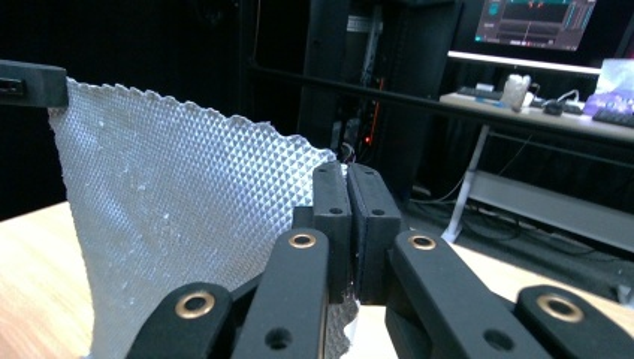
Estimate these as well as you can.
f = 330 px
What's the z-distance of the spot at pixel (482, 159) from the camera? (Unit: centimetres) about 178.0cm
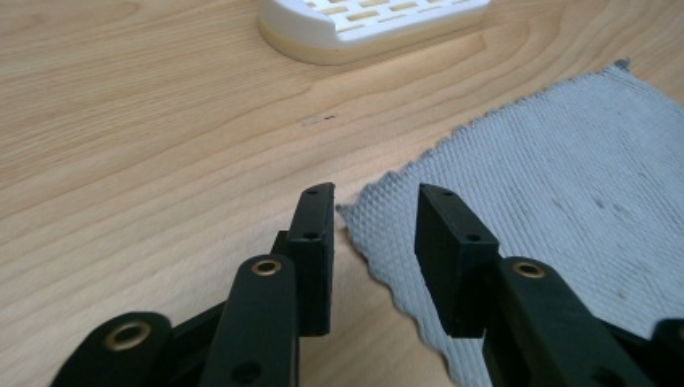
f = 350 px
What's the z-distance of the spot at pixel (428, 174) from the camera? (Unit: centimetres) about 15.3cm
